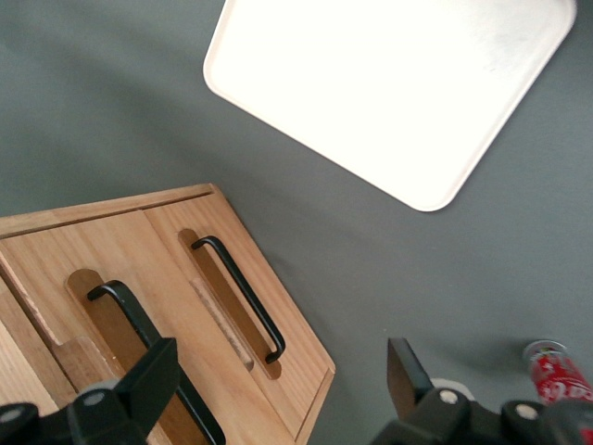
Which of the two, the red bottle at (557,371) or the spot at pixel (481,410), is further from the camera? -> The red bottle at (557,371) is farther.
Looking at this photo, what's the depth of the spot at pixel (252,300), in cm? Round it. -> Maybe 41 centimetres.
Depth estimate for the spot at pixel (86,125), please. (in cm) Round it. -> Roughly 60 centimetres from the viewpoint.
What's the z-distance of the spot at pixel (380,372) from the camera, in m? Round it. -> Around 0.53 metres.
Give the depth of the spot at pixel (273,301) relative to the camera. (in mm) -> Looks like 505 millimetres.
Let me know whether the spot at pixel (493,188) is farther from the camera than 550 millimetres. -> no
